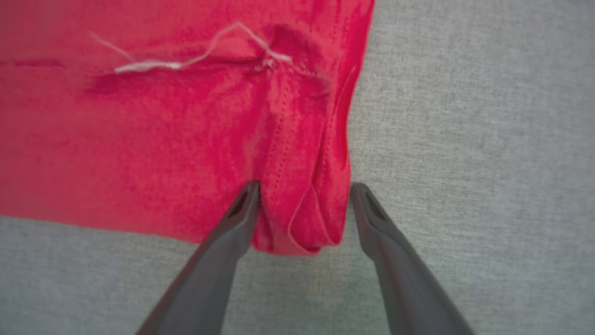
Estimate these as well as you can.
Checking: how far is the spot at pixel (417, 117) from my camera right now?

9.6 cm

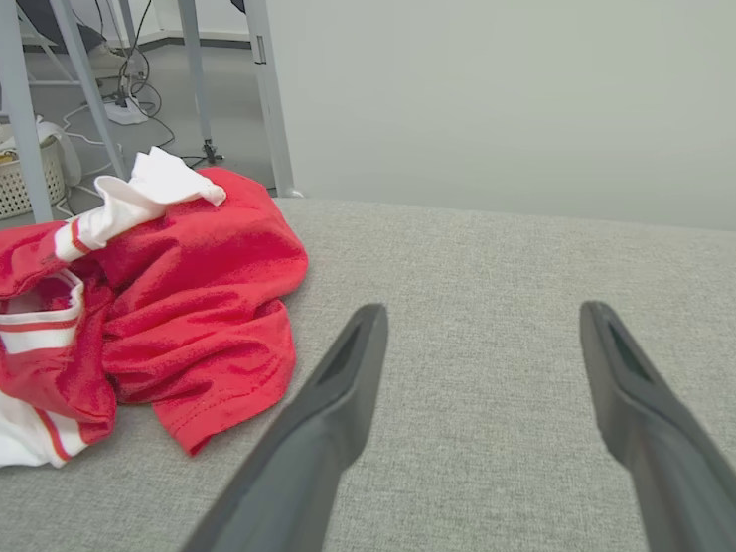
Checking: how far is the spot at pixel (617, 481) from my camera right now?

18.8 cm

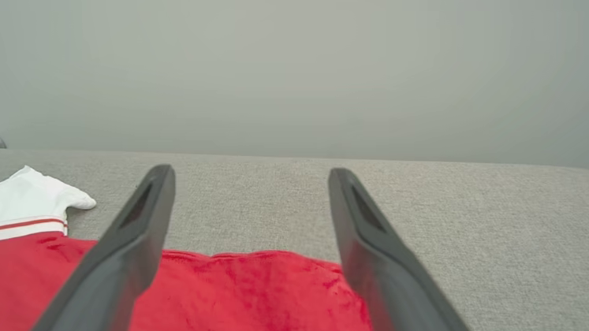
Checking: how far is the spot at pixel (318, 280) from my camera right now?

26.0 cm

